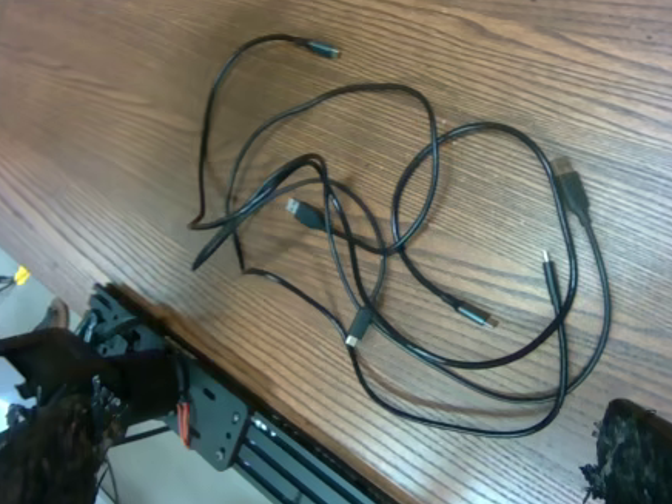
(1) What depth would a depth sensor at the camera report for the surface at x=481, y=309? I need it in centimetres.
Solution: approx. 36.1 cm
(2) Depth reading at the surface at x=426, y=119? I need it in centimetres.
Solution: approx. 38.8 cm
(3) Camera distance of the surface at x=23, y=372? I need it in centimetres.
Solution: approx. 35.2 cm
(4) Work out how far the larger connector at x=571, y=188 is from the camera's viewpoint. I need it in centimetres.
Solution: approx. 33.0 cm
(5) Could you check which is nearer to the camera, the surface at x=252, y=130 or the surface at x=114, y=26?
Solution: the surface at x=252, y=130
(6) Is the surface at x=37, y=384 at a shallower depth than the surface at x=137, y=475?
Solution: yes
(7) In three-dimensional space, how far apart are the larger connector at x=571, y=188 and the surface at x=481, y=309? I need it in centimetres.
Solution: approx. 10.4 cm
